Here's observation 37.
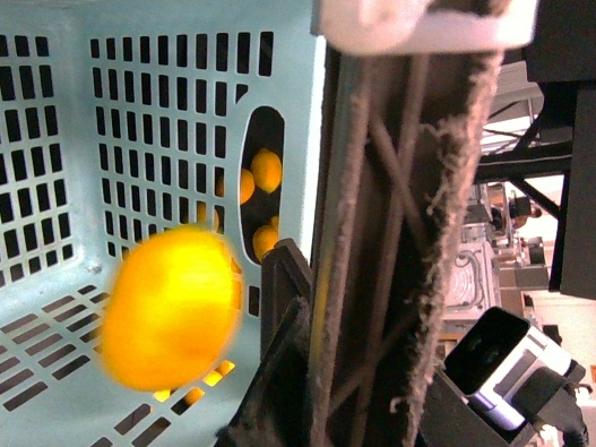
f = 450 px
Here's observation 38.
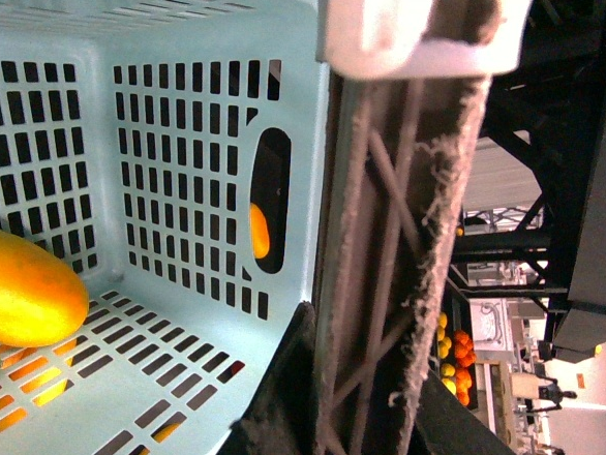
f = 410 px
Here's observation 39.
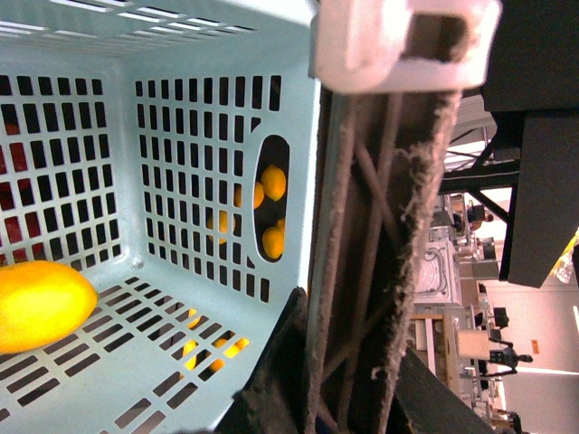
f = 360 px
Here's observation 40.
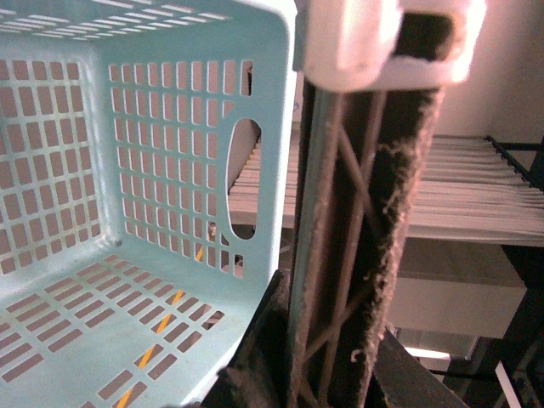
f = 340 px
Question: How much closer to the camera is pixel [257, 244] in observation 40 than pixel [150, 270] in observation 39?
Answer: 7 centimeters.

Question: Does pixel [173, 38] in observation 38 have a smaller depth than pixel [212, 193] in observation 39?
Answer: Yep.

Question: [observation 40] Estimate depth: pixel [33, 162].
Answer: 29 centimeters.

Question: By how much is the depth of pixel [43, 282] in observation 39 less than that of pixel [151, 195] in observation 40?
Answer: 10 centimeters.

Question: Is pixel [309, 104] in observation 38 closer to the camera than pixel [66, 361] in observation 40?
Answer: Yep.

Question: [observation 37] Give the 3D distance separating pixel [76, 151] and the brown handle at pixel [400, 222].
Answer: 33 centimeters.

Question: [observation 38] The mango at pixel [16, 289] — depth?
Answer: 24 centimeters.

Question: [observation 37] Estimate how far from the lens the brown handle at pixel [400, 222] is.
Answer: 6 centimeters.

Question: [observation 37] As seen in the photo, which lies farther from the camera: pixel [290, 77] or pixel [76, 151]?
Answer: Pixel [76, 151].

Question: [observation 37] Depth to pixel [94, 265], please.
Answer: 37 centimeters.

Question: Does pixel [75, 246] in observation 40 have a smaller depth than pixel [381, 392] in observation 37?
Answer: Nope.

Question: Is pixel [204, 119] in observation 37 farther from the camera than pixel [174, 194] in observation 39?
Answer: Nope.

